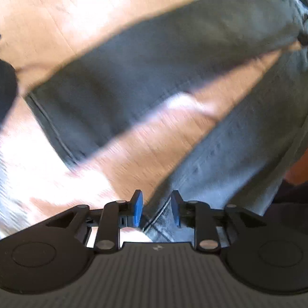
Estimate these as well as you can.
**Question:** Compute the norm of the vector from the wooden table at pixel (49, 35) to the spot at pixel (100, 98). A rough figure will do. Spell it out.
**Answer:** twenty-three centimetres

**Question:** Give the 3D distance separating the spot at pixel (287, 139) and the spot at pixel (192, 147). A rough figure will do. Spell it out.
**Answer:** sixteen centimetres

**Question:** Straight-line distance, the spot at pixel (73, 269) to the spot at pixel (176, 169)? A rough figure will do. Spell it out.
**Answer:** nineteen centimetres

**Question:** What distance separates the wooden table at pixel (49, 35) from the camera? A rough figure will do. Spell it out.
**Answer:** twenty-seven centimetres

